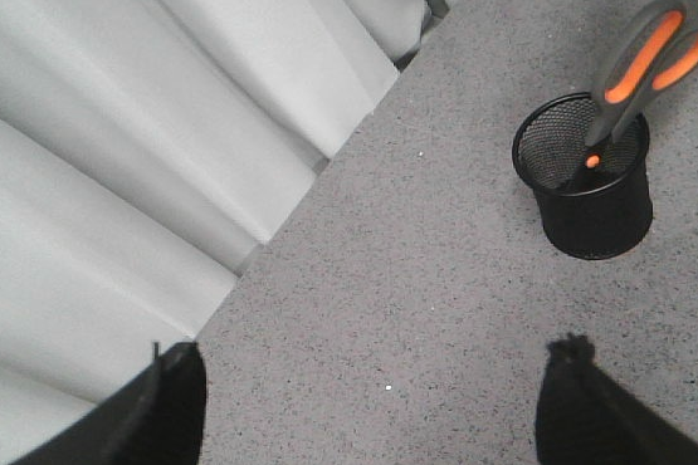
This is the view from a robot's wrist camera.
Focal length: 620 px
How far must you still advance to be level with the scissors in millimetres? Digits only.
270
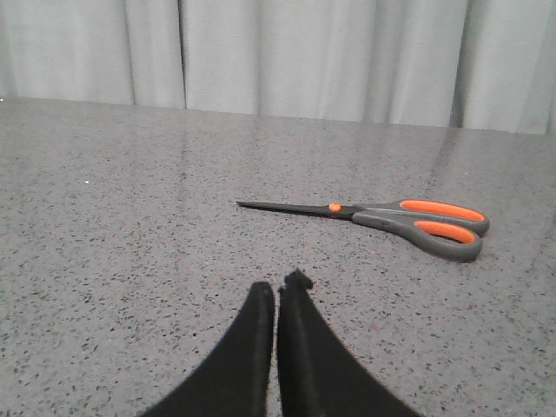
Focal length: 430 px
How far must you still advance to be level with the scissors in millimetres? Digits only.
205
